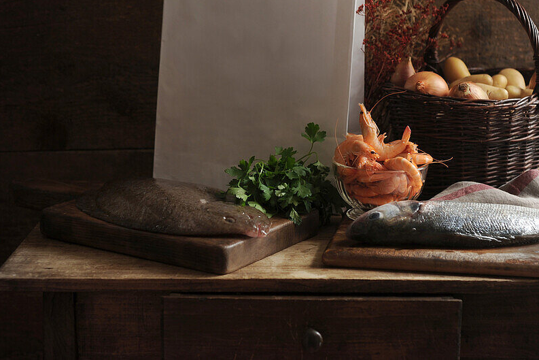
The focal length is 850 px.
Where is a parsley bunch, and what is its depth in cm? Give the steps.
Pixel: (286, 182)
Edges: (229, 186), (326, 179)
Size in the image = sqrt((326 - 229)^2 + (186 - 179)^2) = 97 px
Physical size ≈ 14.4 cm
Distance from the camera = focal length * physical size / size in the image = 850 * 14.4 / 97 = 126.2 cm
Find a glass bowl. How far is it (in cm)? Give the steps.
Pixel: (376, 187)
Edges: (338, 189), (425, 182)
Size in the image = sqrt((425 - 338)^2 + (189 - 182)^2) = 87 px
Physical size ≈ 13.0 cm
Distance from the camera = focal length * physical size / size in the image = 850 * 13.0 / 87 = 127.0 cm
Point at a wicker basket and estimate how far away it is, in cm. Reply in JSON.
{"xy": [485, 122], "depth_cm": 131.1}
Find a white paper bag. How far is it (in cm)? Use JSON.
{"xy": [257, 47], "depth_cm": 135.2}
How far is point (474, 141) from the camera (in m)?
1.328
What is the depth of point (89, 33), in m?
1.654
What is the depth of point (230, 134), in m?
1.374
